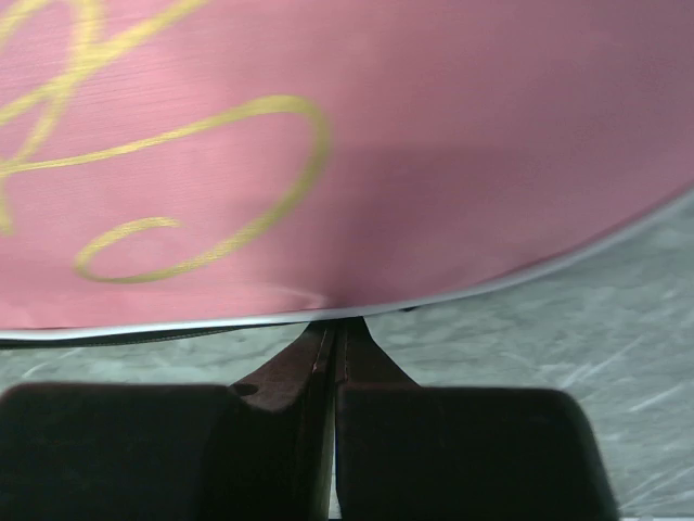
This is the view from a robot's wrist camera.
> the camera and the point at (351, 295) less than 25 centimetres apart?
yes
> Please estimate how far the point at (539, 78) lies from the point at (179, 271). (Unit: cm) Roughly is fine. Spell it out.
eight centimetres
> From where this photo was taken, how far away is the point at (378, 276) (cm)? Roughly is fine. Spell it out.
ten centimetres
